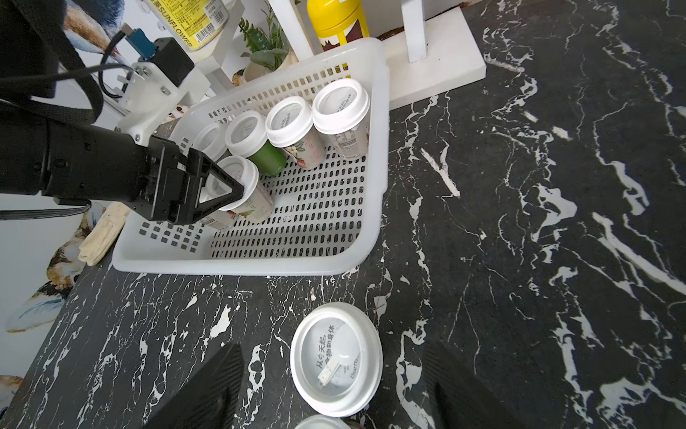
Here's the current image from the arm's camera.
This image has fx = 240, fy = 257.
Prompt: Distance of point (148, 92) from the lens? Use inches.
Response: 8.8 inches

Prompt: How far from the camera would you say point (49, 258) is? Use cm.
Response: 54.8 centimeters

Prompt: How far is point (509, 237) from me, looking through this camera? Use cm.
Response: 23.0 centimeters

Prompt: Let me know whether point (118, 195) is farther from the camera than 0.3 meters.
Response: No

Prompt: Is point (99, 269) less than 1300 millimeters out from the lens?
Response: Yes

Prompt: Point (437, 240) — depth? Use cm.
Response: 25.6 centimeters

